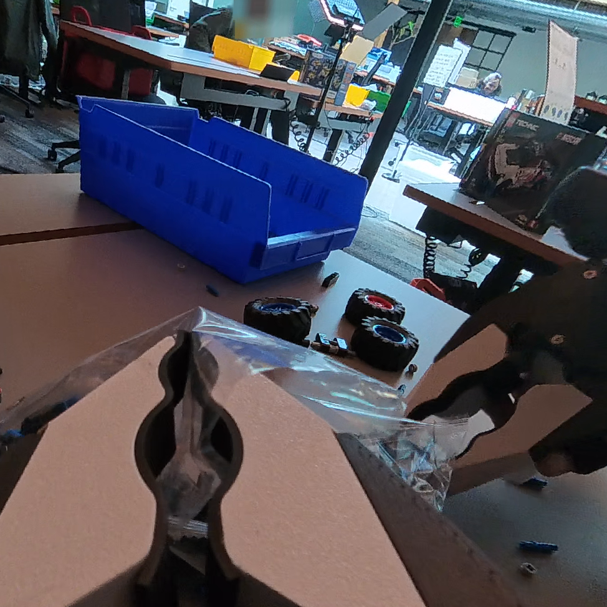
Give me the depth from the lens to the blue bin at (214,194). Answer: It's roughly 509 millimeters from the lens.
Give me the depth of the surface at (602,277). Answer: It's roughly 325 millimeters from the lens.
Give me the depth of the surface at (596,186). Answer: It's roughly 260 millimeters from the lens.
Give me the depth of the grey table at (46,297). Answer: It's roughly 371 millimeters from the lens.
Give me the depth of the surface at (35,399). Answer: It's roughly 253 millimeters from the lens.
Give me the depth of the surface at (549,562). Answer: It's roughly 319 millimeters from the lens.
